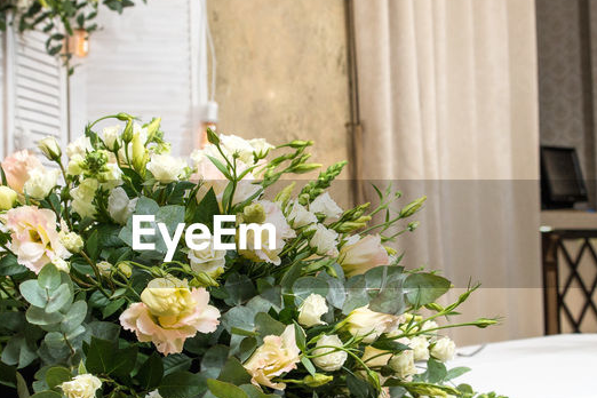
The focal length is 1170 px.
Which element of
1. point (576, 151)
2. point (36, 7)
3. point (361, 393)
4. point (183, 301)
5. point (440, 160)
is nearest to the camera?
point (183, 301)

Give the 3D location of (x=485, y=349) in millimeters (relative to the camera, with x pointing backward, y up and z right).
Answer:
(-2831, -367, 456)

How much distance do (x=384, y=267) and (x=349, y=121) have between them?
12.9 feet

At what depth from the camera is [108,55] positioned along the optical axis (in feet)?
13.5

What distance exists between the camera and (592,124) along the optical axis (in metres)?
8.05

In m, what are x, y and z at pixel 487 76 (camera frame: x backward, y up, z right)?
(-5.62, 0.59, 0.91)

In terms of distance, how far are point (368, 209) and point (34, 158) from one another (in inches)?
14.4

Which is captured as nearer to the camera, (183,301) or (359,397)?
(183,301)

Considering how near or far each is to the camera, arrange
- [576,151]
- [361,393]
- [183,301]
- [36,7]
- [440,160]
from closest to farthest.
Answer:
[183,301], [361,393], [36,7], [440,160], [576,151]

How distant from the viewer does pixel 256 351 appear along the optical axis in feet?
3.52

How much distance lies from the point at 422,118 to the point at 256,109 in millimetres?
804

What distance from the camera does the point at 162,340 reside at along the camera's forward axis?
1017mm

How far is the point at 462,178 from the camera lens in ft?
17.5

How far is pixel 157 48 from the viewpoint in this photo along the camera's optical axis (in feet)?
13.7

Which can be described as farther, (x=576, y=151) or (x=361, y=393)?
(x=576, y=151)

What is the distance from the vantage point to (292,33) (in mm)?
4953

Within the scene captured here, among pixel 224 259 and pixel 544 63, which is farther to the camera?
pixel 544 63

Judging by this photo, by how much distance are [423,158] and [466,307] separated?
0.69m

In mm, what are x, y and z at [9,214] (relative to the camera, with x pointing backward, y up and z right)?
(-1059, -14, -261)

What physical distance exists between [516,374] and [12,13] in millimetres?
2127

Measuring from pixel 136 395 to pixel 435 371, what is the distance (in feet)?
1.25

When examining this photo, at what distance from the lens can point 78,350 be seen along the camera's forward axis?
105cm

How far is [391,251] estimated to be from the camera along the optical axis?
126cm
